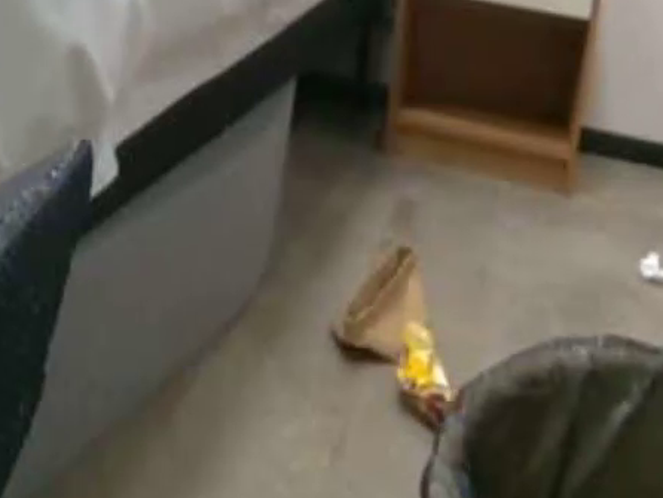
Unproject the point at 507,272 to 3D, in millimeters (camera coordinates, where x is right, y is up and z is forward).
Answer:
(266, -25, 1126)

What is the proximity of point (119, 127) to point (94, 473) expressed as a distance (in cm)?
26.9

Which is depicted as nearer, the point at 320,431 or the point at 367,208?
the point at 320,431

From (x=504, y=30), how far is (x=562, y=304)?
638mm

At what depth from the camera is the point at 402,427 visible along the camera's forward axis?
2.555ft

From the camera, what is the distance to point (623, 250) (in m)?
1.257

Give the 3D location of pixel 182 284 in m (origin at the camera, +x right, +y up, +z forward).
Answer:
(-0.159, -0.028, 0.775)

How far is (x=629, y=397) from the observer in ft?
1.180

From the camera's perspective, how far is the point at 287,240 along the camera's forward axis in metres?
1.089

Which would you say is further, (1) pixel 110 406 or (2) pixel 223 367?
(2) pixel 223 367

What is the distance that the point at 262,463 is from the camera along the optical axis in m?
0.703

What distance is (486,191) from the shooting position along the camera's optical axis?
1389 millimetres

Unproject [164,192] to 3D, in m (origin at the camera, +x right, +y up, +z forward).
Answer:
(-0.165, 0.042, 0.711)

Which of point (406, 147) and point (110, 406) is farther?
point (406, 147)

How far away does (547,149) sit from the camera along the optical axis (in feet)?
4.764

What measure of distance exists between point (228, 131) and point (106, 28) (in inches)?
16.82

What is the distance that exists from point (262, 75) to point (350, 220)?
324 millimetres

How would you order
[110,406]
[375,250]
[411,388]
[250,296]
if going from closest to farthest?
[110,406]
[411,388]
[250,296]
[375,250]

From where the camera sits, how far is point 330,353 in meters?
0.871

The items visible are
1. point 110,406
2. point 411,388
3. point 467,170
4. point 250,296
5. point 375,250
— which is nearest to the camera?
point 110,406

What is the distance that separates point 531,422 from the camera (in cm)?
33.9

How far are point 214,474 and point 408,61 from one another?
98.0 centimetres

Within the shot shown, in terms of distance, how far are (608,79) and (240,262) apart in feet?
3.578
